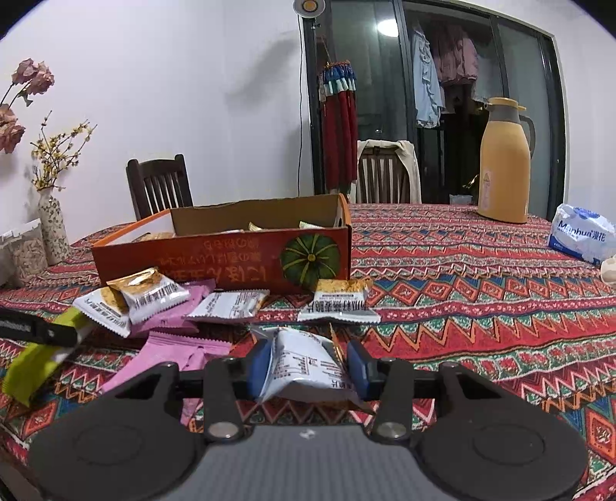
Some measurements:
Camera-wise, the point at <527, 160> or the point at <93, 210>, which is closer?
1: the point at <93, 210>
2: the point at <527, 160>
2
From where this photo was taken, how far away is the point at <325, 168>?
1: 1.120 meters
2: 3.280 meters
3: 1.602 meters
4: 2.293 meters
3
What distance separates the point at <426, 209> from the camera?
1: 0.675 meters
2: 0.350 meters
1
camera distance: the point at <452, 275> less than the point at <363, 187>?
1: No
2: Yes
2
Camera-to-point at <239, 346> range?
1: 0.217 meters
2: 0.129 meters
1
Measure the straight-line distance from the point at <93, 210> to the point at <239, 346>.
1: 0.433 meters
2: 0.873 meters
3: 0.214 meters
2
